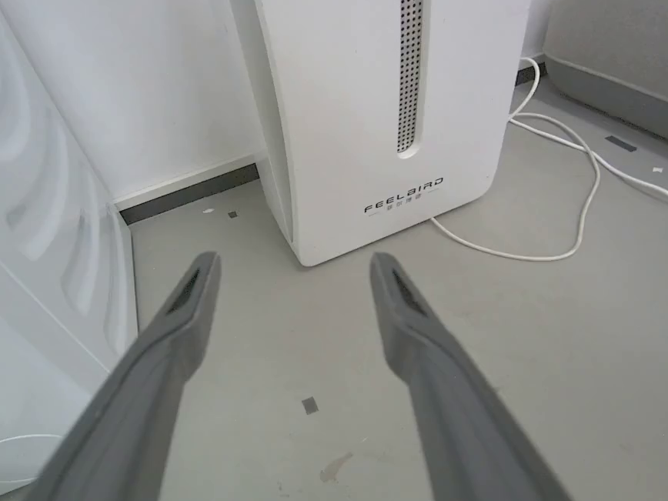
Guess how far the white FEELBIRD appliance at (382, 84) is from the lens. Roughly 46.7 cm.
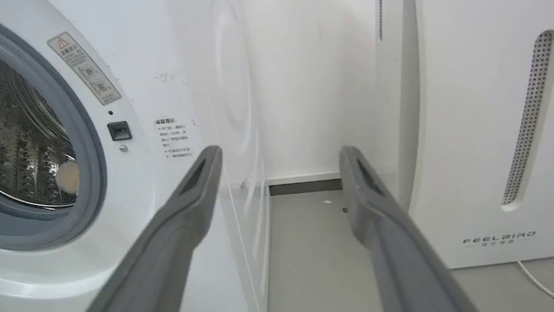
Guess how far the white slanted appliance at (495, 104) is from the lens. Roughly 44.8 cm.
